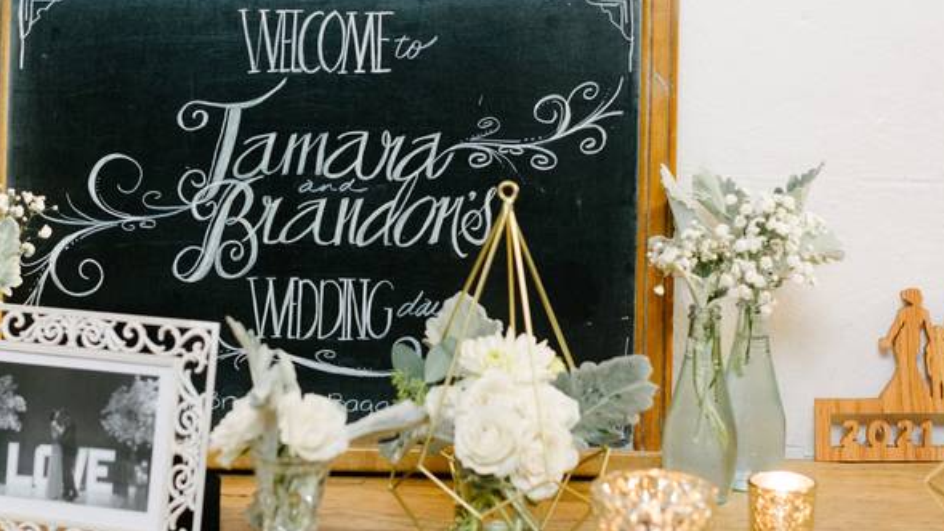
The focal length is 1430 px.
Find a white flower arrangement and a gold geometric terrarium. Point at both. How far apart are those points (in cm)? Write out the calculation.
White flower arrangement: pixel (513, 400), depth ≈ 101.8 cm
Gold geometric terrarium: pixel (476, 506), depth ≈ 105.1 cm
Gap in the image plane ≈ 8.6 cm
Depth gap = 105.1 − 101.8 = 3.3 cm
Straight-line distance = √(gap in the image plane² + depth gap²) = √(8.6² + 3.3²) = 9.2 cm
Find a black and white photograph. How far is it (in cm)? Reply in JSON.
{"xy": [68, 435], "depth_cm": 105.9}
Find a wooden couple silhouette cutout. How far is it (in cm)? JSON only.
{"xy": [935, 392], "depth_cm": 126.6}
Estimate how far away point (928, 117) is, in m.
1.281
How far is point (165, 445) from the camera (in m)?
1.034
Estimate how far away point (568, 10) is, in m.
1.233
